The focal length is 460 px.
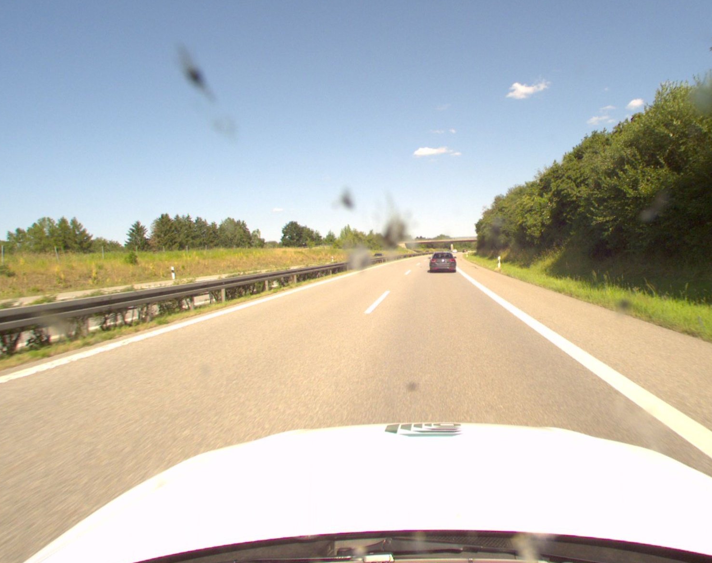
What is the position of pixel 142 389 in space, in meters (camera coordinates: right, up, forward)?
(-2.31, -1.16, 5.64)

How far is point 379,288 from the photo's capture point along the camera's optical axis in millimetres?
18636

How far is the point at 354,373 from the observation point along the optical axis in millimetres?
5908

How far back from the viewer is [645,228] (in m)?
14.8

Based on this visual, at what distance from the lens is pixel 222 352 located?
7384 millimetres

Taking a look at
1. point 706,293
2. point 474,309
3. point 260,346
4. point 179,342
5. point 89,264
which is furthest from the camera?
point 89,264

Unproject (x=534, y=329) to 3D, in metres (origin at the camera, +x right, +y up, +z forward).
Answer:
(3.43, -0.90, 8.56)

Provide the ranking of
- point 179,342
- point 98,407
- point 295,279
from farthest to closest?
point 295,279 → point 179,342 → point 98,407

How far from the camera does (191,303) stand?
13594 mm

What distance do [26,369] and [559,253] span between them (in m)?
32.8

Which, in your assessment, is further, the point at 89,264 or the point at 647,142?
the point at 89,264

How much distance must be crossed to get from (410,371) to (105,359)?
14.3 ft

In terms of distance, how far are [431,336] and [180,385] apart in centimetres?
416

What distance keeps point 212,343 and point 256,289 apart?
451 inches

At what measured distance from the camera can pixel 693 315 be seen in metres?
8.57

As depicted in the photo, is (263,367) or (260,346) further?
(260,346)

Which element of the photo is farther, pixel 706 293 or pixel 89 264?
pixel 89 264

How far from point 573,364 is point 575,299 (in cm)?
826

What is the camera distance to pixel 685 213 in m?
14.0

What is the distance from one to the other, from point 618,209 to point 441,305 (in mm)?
9675

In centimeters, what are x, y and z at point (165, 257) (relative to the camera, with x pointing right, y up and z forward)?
(-1833, 252, 4877)

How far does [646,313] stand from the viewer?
954 centimetres

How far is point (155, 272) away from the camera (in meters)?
41.9
